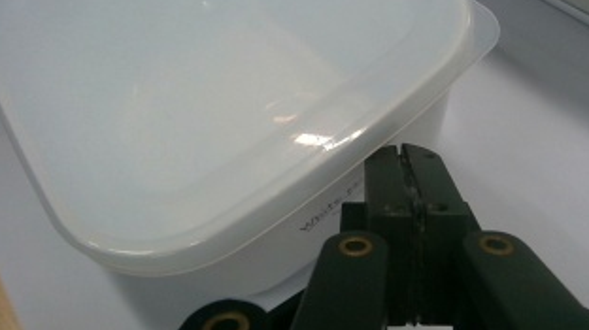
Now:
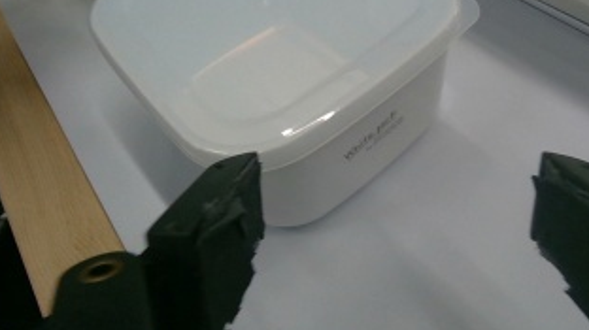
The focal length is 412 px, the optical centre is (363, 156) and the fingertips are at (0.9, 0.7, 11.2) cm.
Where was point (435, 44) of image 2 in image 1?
[437, 79]
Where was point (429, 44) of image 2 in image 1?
[429, 79]
